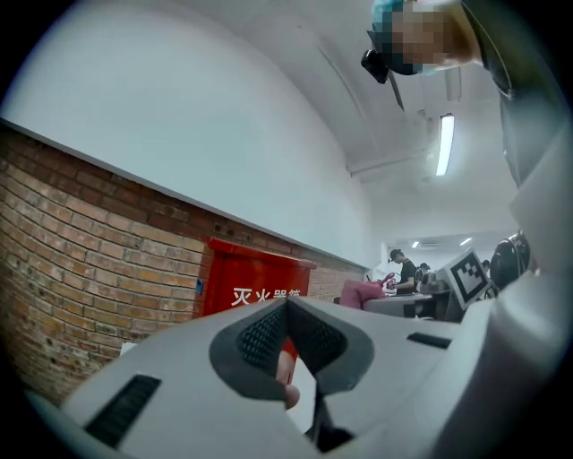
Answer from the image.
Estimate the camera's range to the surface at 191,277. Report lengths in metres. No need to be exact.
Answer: 0.55 m.
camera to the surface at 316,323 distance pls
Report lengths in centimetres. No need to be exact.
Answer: 8 cm.
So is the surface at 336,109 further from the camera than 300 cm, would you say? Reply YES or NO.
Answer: NO.
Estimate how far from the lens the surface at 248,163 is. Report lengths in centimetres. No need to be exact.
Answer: 68 cm.
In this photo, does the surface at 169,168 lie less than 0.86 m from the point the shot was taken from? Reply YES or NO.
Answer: YES.
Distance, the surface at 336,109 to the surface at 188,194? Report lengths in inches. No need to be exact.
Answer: 83 in.
